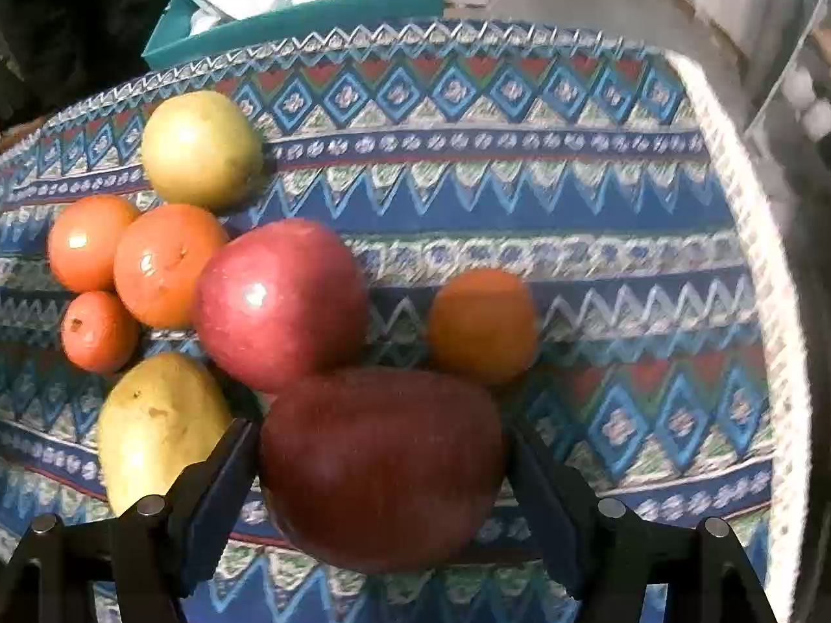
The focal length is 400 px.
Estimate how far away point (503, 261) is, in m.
0.191
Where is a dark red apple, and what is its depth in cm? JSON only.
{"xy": [382, 469], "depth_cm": 9.1}
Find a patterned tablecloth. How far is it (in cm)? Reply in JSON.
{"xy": [528, 177], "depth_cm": 20.2}
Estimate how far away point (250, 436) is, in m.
0.105
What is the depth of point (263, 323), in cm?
13.2
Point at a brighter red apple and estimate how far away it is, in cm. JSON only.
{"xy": [281, 304], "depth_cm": 13.1}
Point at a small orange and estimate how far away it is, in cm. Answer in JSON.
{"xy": [482, 323], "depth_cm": 14.3}
